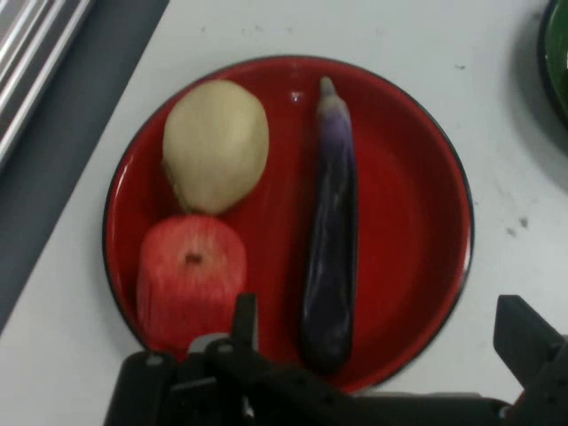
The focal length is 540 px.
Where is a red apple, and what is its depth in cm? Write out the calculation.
Pixel: (191, 276)
Opposite edges: (183, 350), (199, 216)
Size in the image = sqrt((199 - 183)^2 + (350 - 216)^2) = 135 px
Real size: about 8.1 cm
Depth = focal length * real size / size in the image = 540 * 8.1 / 135 = 32.4 cm
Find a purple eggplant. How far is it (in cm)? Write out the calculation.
Pixel: (331, 248)
Opposite edges: (322, 373), (344, 102)
Size in the image = sqrt((344 - 322)^2 + (373 - 102)^2) = 272 px
Real size: about 19.0 cm
Depth = focal length * real size / size in the image = 540 * 19.0 / 272 = 37.7 cm
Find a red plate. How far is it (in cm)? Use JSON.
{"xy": [409, 205], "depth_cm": 37.5}
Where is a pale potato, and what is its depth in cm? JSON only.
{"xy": [215, 144], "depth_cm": 34.6}
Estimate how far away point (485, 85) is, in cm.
41.0
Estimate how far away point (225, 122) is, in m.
0.35
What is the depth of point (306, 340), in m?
0.33
